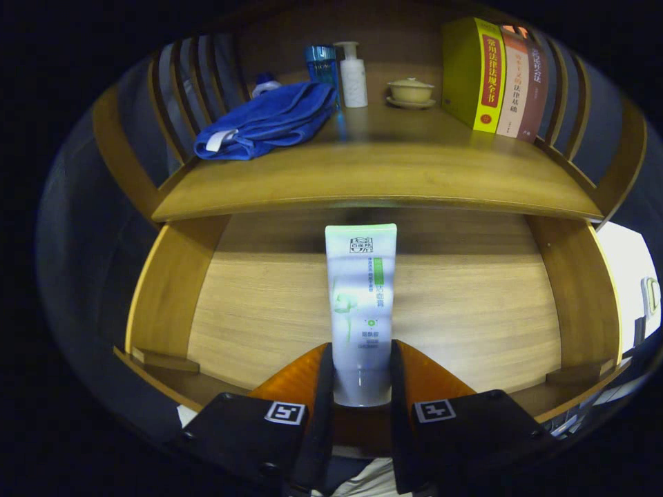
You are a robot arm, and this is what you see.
How far does the camera sit from the spot at pixel x=453, y=362? Measure in cm. Round it. Answer in JSON.
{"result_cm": 19}

Distance of the white tube near x=360, y=304 from the lens? Measure in cm. Round it. Answer in JSON.
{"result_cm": 12}

distance camera the open wooden drawer near x=467, y=304
Measure in cm. Round it. Answer in JSON.
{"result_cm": 22}

Which sits in front relative to the camera, the countertop near x=385, y=172 or the blue towel near x=267, y=121? Answer in JSON.
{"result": "countertop"}

Please report the distance between the lens and the spot at pixel x=500, y=115. Measure in cm. Round it. Answer in JSON.
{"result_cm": 20}

Depth reading at the spot at pixel x=501, y=333? Measure in cm. Round it. Answer in JSON.
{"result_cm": 19}

